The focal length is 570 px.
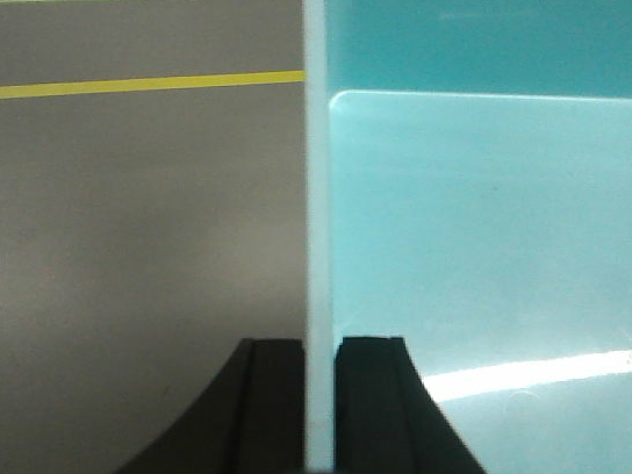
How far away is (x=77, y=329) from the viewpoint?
48.51 inches

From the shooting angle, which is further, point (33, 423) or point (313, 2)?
point (33, 423)

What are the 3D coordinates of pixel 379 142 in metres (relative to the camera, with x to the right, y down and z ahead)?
(0.028, -0.042, 0.252)

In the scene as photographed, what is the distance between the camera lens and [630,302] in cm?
21.9

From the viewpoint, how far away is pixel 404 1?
18.7 centimetres

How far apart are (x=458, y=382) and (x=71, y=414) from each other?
1126 mm

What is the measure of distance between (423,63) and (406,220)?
2.53 inches

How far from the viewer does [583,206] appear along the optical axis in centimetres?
24.1

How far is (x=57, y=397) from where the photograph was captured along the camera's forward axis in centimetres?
116.2

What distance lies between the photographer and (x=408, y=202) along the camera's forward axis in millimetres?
231

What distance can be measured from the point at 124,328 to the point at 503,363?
1.15 metres

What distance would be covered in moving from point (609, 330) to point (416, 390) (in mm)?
153

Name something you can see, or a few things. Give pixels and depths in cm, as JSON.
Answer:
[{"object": "blue bin", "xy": [498, 249], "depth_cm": 21.9}]

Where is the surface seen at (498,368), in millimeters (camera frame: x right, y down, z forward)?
(63, 45, 200)

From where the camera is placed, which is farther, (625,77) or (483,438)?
(625,77)

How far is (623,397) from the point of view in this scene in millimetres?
204

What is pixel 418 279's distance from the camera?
0.21m

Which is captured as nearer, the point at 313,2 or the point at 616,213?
the point at 313,2
